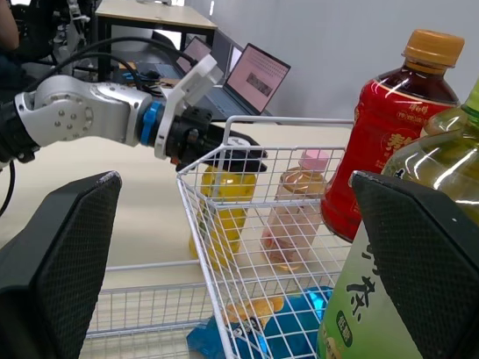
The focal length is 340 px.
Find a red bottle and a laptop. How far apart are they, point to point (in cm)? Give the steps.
Red bottle: at (398, 102), depth ≈ 20.5 cm
Laptop: at (258, 74), depth ≈ 115.7 cm
Gap in the image plane ≈ 23.1 cm
Depth gap = 115.7 - 20.5 = 95.2 cm
Straight-line distance = √(gap in the image plane² + depth gap²) = √(23.1² + 95.2²) = 98.0 cm
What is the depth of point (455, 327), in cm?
6.3
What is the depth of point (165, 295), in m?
0.366
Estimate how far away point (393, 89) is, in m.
0.212
